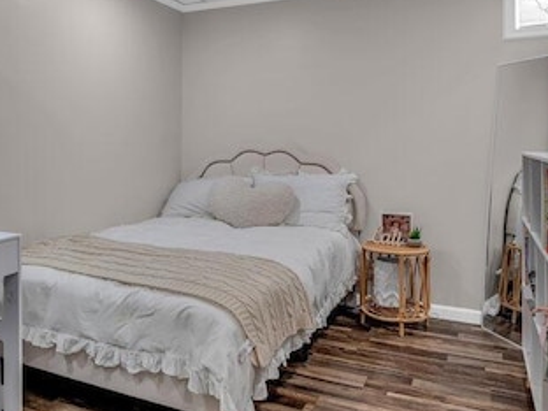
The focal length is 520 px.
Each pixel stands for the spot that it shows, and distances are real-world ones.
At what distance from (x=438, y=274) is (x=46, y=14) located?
3.27m

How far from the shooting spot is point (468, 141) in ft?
12.5

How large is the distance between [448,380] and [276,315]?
1146mm

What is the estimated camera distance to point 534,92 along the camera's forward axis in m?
3.46

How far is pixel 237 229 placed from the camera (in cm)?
381

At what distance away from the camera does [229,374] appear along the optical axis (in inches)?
83.1

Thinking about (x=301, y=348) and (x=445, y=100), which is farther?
(x=445, y=100)

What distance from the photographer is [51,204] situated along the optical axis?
3.27 meters

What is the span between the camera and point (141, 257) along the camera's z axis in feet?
9.16

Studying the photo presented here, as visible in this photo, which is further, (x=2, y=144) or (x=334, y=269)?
(x=334, y=269)

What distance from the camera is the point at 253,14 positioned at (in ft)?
14.1

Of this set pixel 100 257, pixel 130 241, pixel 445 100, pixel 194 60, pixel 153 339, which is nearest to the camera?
pixel 153 339

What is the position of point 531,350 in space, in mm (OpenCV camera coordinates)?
(1269, 706, 2816)

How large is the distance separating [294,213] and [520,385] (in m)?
1.72

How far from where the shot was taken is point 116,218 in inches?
154

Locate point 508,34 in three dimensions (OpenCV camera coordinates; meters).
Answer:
(1.60, -1.19, 3.62)

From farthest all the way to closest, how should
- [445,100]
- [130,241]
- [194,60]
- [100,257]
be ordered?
[194,60] → [445,100] → [130,241] → [100,257]

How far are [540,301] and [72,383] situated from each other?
2305mm

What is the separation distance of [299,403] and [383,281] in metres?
1.46

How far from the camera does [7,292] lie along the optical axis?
232 cm

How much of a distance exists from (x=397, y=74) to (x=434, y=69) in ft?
0.85

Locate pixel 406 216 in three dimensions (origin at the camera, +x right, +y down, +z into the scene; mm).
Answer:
(966, 67, 3986)

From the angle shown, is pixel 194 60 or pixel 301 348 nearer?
pixel 301 348
